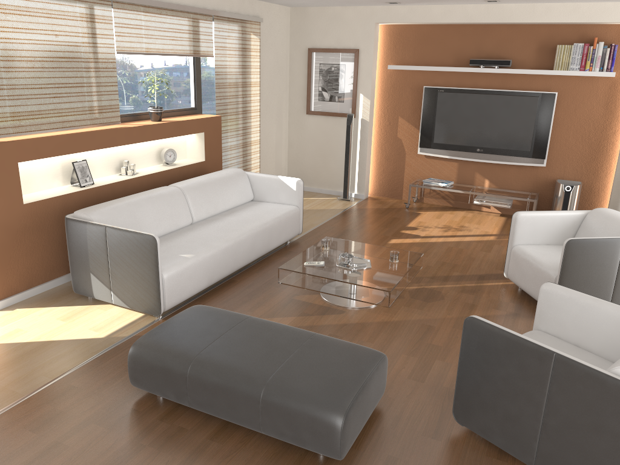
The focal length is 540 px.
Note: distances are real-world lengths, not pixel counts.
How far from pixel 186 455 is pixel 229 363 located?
1.54 feet

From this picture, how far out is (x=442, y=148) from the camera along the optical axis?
277 inches

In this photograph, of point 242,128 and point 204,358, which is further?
point 242,128

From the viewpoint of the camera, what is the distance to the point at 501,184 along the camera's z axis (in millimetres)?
6924

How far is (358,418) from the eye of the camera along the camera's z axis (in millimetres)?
2576

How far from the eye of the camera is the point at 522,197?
21.1ft

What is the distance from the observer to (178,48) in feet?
17.7

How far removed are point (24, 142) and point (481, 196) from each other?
5.20 meters

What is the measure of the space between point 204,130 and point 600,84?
453cm

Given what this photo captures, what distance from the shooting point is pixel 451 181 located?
23.0 feet

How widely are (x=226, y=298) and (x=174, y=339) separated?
1.33 meters

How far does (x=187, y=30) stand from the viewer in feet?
18.0

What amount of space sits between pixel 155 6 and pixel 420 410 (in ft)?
13.9

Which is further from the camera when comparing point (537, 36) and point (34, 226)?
point (537, 36)

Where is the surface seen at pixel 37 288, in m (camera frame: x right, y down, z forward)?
(-2.14, 0.44, 4.23)

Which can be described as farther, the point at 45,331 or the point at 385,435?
the point at 45,331

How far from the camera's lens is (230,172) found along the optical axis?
556cm

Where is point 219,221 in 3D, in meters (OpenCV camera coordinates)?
(-0.84, -0.10, 4.99)

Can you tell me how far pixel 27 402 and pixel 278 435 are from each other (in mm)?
1425

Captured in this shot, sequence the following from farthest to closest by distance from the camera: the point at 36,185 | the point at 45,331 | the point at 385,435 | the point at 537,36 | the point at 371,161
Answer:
the point at 371,161, the point at 537,36, the point at 36,185, the point at 45,331, the point at 385,435

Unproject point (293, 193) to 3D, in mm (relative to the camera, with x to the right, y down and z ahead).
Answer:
(-167, -405, 5573)

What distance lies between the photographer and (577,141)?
21.0ft

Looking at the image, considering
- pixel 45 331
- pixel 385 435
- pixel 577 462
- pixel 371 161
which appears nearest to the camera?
pixel 577 462
